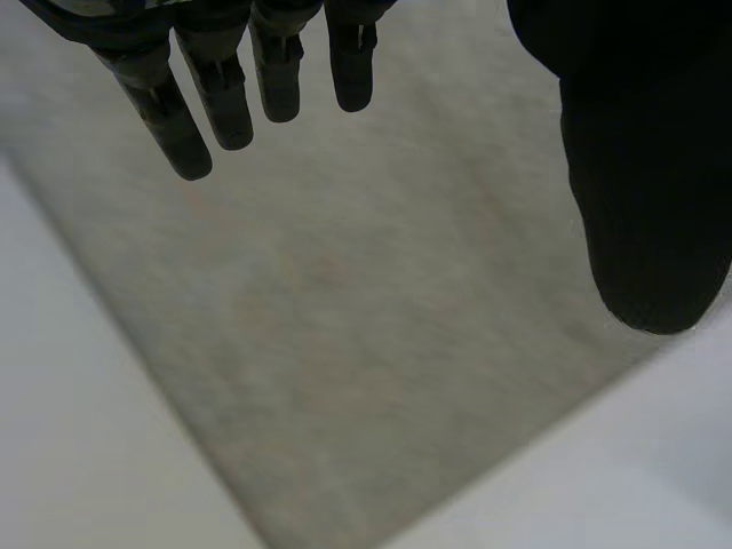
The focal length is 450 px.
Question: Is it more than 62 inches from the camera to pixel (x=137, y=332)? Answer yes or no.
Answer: No.

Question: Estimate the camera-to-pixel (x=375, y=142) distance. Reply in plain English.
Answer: Looks like 28 inches.

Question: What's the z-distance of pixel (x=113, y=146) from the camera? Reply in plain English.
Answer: Close to 27 inches.

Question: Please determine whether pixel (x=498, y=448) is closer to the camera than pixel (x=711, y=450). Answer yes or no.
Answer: No.

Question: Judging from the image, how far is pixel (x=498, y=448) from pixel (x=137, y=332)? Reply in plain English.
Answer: Close to 23 inches.

